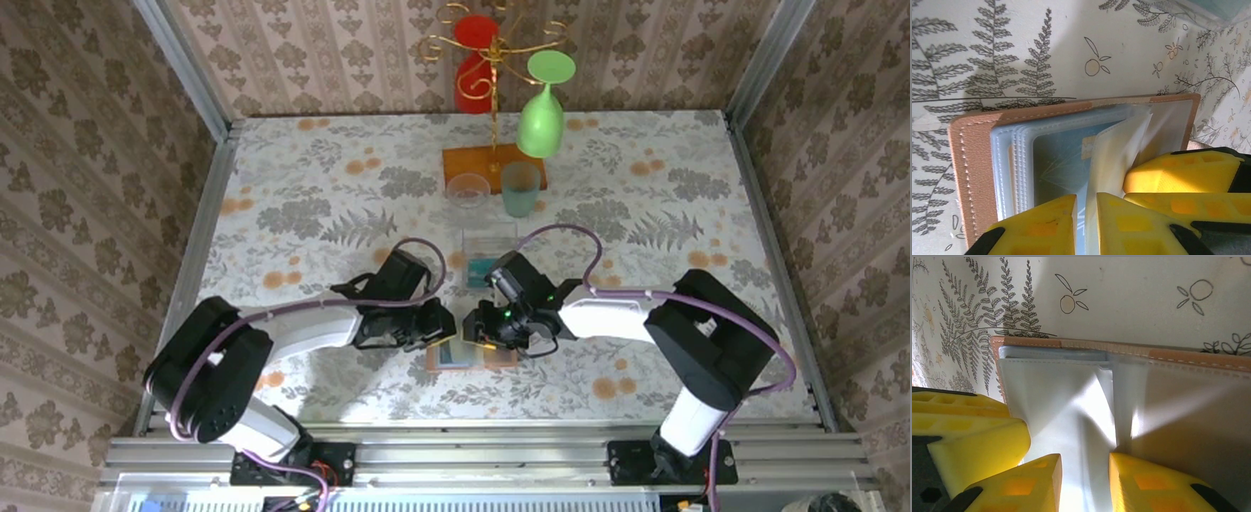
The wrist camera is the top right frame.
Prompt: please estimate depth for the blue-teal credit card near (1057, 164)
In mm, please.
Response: approximately 90 mm

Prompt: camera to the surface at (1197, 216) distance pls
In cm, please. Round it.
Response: approximately 8 cm

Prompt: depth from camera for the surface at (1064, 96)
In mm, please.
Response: approximately 93 mm

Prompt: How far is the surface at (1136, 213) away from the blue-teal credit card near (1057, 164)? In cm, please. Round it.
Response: approximately 4 cm

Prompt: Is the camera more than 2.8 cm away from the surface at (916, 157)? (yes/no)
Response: yes

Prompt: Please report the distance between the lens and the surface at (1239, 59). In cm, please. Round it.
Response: approximately 19 cm

